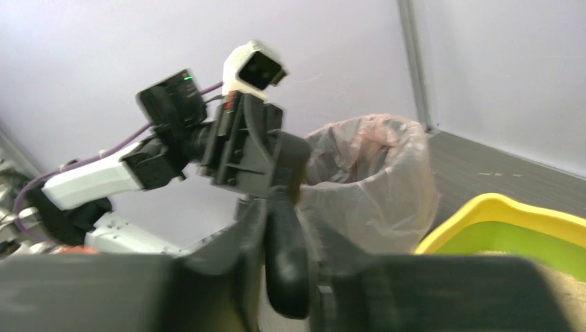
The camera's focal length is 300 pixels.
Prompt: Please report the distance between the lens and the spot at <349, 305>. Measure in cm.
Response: 5

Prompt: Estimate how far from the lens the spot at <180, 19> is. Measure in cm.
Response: 67

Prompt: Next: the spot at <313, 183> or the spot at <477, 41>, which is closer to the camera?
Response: spot at <313, 183>

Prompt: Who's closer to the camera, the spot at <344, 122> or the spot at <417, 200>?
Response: spot at <417, 200>

